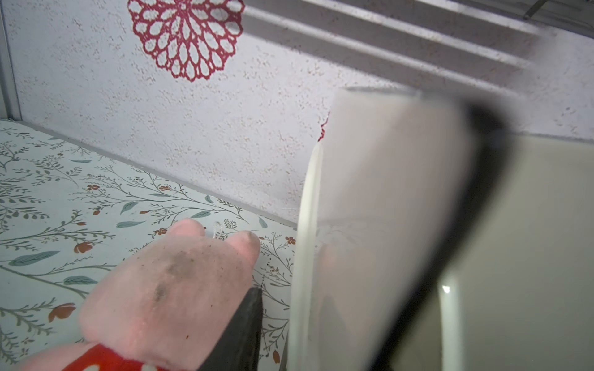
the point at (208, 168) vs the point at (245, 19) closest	the point at (245, 19)
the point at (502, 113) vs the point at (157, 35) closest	the point at (502, 113)
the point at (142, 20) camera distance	36.0 cm
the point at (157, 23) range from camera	35.7 cm
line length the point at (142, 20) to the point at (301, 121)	32.1 cm
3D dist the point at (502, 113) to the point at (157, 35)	57.7 cm
